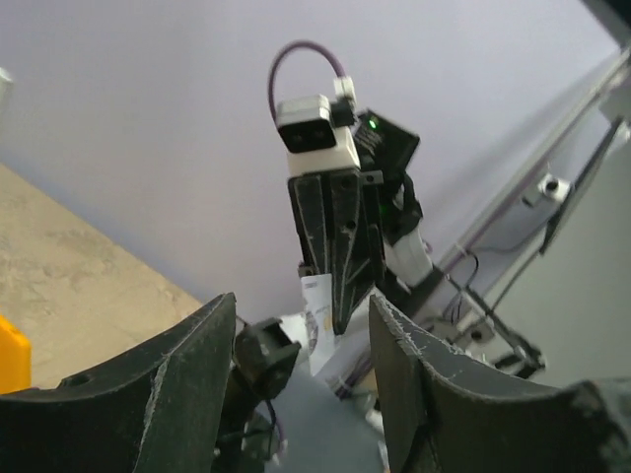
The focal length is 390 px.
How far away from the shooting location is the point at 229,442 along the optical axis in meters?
0.499

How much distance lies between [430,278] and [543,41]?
0.521 meters

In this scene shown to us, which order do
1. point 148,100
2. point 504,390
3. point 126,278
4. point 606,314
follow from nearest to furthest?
point 504,390
point 126,278
point 148,100
point 606,314

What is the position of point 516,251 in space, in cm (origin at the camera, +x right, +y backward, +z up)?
(43.0, -84.5, -2.7)

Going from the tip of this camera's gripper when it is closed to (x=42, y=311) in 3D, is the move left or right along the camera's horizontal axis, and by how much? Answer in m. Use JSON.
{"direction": "left", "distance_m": 0.345}

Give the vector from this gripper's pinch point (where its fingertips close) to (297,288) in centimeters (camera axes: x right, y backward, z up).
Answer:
(-4.5, -68.4, -8.1)

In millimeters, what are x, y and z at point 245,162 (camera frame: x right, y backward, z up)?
(-152, -759, 153)

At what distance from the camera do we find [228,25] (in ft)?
2.290

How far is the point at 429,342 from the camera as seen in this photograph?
0.315ft

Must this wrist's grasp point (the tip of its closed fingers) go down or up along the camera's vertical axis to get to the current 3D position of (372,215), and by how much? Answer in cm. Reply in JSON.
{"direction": "up", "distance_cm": 4.5}

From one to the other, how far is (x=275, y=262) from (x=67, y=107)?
490 mm

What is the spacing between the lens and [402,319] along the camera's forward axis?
114mm

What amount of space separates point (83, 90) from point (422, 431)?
0.845 metres

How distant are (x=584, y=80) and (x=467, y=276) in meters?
0.454

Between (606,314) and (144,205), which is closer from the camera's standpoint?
(144,205)

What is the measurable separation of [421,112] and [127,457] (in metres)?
0.777

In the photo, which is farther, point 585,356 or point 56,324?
point 585,356

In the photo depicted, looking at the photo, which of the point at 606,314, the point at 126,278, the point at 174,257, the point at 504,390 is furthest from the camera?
the point at 606,314

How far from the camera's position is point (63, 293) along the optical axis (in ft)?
1.749

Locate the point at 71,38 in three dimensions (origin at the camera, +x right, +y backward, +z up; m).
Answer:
(-0.453, -0.687, 0.363)

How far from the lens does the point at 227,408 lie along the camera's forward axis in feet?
1.669

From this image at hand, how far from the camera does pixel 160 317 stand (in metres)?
0.645

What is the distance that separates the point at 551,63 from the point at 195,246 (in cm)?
79.6

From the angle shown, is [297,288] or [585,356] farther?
[585,356]

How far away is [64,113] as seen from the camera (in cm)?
71.2

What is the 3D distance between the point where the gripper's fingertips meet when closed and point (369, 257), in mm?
177

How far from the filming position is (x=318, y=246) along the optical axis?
11.38 inches
